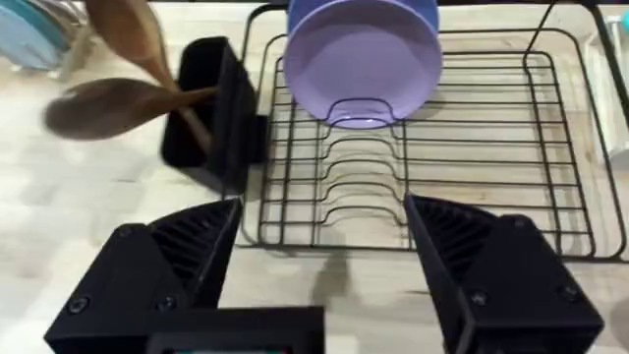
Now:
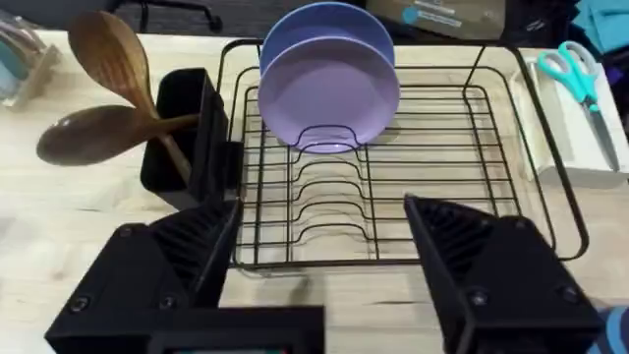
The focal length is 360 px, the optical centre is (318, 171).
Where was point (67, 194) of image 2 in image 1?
[103, 165]
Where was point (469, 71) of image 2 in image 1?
[532, 34]
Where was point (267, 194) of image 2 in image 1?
[295, 171]
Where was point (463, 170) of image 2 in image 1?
[517, 151]
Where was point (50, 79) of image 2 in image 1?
[90, 50]
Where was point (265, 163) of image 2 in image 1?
[294, 138]
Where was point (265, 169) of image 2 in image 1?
[294, 145]
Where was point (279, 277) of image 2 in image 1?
[306, 258]
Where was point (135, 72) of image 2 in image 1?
[149, 42]
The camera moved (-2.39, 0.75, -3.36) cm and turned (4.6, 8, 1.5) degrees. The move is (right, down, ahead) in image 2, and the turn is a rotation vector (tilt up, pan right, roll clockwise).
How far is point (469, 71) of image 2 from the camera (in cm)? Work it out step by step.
In image 1: (532, 34)
Lens distortion: small
Corrected for the turn = (532, 34) rotated by (-4.6, -8, -1.5) degrees = (461, 70)
Parallax in x = 461 - 469 = -8 px, too small to triangulate
Depth ~ 58.3 cm
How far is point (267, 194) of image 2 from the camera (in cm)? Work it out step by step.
In image 1: (295, 171)
Lens distortion: small
Corrected for the turn = (295, 171) rotated by (-4.6, -8, -1.5) degrees = (244, 202)
Parallax in x = 244 - 267 = -23 px
Pixels from centre = 244 - 318 = -74 px
Depth = (focal length * move right - pixels from centre * move ahead) / parallax = (360 * (-2.39) - (-74) * (-3.36)) / (-23) = (-860.4 - 248.64) / (-23) = -1109.04 / (-23) = 48.2 cm
